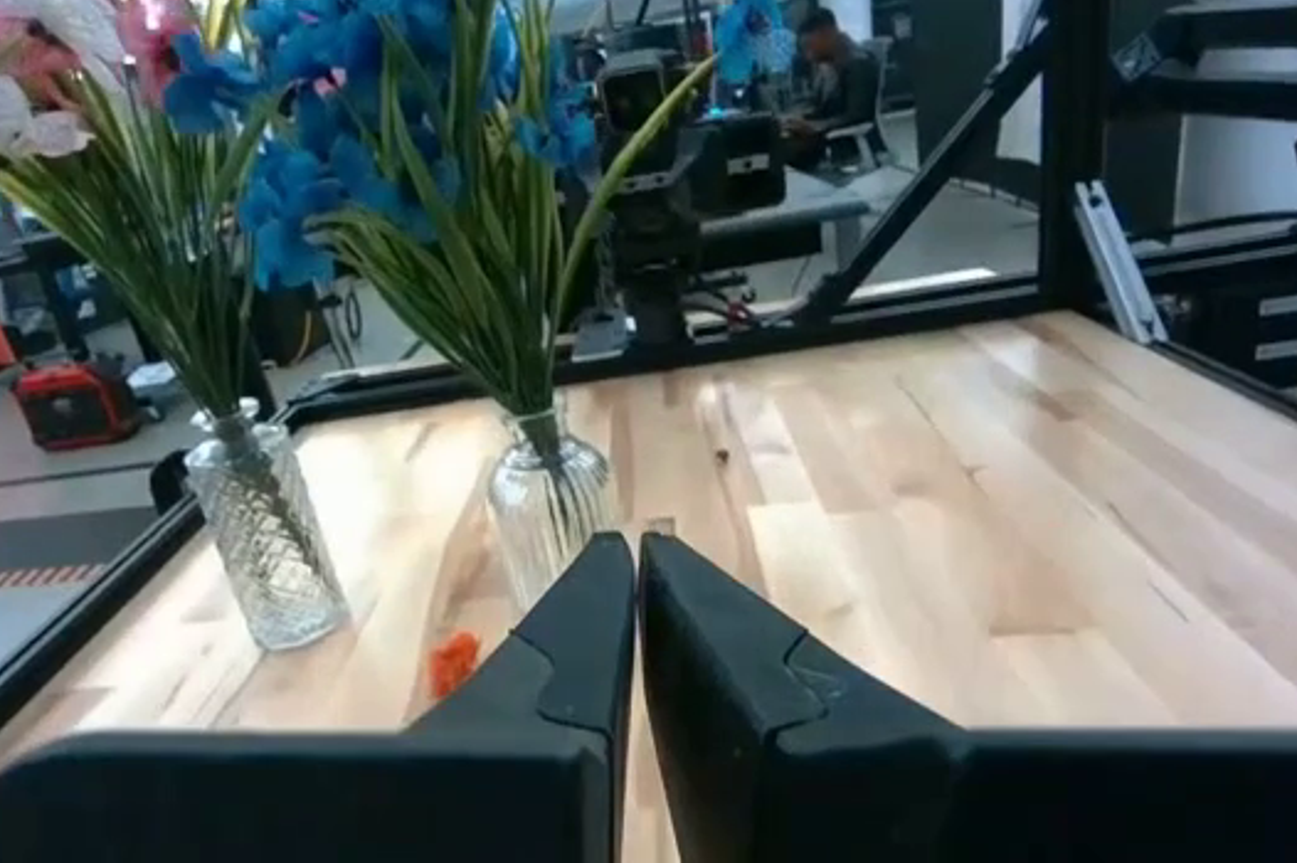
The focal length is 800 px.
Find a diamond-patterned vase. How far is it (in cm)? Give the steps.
Position in the image: (245, 479)
Edge pixels: (225, 417), (301, 644)
Apparent size = sqrt((301 - 225)^2 + (644 - 417)^2) = 239 px
Physical size: about 13.1 cm
Distance = focal length * physical size / apparent size = 800 * 13.1 / 239 = 43.8 cm
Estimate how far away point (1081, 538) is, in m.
0.40
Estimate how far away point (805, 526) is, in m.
0.45
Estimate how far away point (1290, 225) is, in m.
0.72
